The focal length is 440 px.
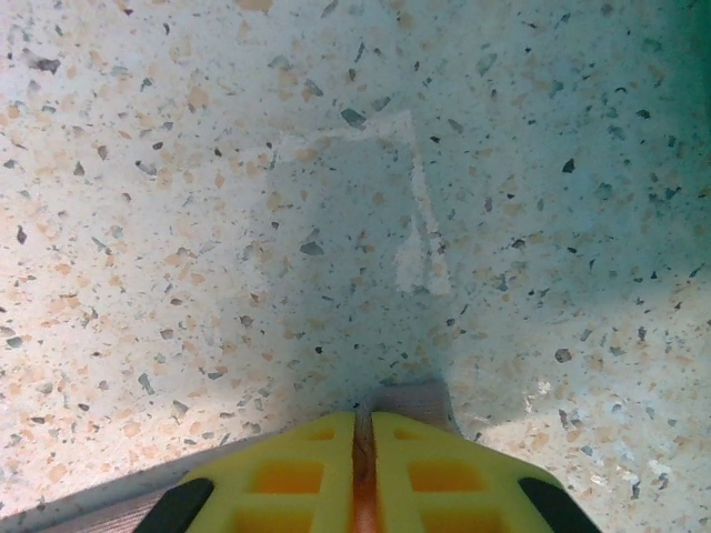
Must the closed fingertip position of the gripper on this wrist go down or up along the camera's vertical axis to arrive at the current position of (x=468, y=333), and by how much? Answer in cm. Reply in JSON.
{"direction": "up", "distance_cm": 2.2}

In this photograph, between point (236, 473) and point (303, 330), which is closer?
point (236, 473)

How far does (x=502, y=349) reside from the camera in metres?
0.09

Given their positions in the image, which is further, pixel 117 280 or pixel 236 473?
pixel 117 280

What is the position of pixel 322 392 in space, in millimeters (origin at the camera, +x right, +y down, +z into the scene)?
(-7, 26, 92)

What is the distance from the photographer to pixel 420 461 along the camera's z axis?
2.76 inches

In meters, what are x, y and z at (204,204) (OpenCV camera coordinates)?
(-0.029, -0.013, 0.084)

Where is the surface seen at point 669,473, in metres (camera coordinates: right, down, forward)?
(0.072, 0.047, 0.099)

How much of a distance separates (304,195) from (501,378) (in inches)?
2.22

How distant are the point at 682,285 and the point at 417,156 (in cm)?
6.3

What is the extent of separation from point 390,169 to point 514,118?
0.03m

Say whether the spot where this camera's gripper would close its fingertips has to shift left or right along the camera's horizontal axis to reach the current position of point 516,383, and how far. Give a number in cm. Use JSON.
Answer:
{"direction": "right", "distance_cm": 3.3}

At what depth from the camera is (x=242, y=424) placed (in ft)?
0.30

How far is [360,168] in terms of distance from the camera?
8.4cm

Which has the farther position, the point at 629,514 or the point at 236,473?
the point at 629,514

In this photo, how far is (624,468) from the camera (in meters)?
0.10

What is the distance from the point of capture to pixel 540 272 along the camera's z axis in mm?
89

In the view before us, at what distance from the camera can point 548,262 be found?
0.09 meters

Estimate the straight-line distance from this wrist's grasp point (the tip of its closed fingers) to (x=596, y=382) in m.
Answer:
0.05

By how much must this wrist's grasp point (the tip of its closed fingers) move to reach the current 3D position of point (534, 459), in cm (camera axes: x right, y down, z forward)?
(3.9, 0.8, 0.4)

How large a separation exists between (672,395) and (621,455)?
0.02 m

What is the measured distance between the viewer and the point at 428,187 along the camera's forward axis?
0.279ft

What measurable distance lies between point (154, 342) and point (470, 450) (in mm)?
64

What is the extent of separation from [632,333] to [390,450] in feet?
0.20

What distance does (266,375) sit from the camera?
0.09 meters
